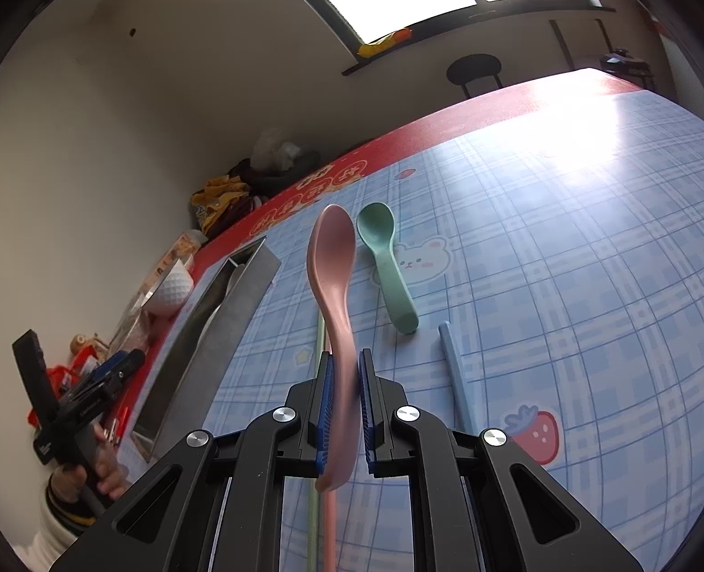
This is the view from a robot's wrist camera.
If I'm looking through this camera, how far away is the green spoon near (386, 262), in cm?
It's 19.4 cm away.

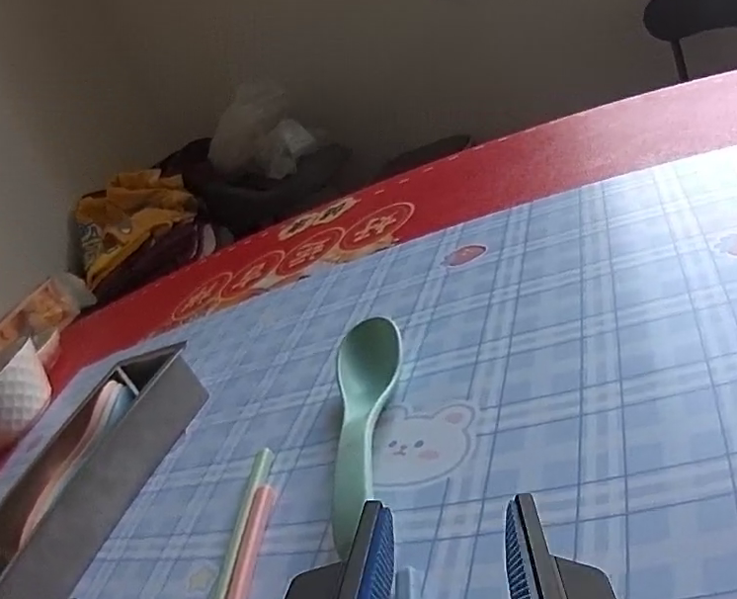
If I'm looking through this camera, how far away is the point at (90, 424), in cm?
It's 38.3 cm away.

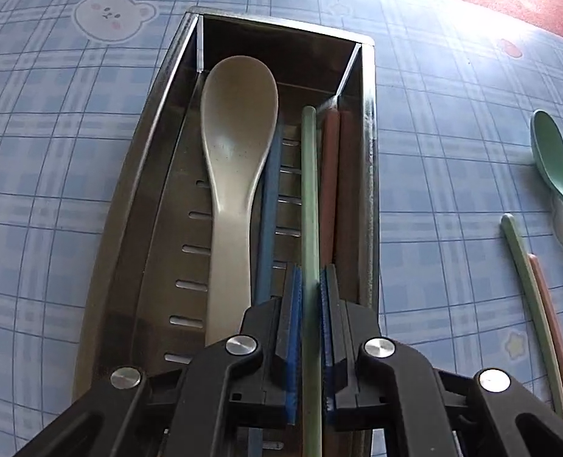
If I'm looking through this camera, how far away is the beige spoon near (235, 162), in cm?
It's 15.7 cm away.

